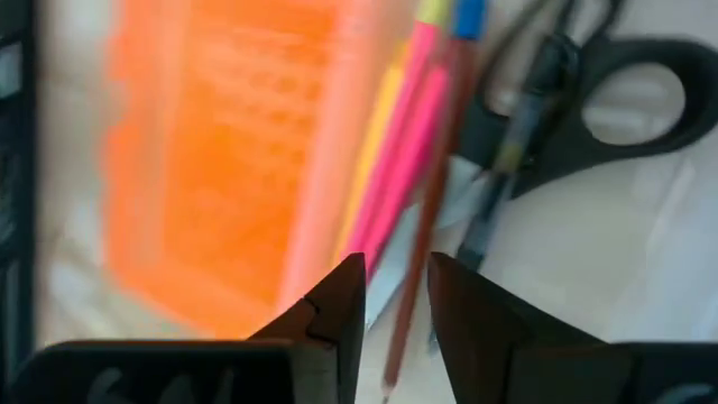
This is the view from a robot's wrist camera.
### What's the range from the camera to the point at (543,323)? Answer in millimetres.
63 mm

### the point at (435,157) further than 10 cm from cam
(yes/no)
yes

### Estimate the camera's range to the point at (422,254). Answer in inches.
6.0 in

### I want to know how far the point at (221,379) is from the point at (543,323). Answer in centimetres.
5.4 cm

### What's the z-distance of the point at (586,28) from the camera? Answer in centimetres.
11.7 cm

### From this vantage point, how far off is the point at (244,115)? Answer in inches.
7.7 in

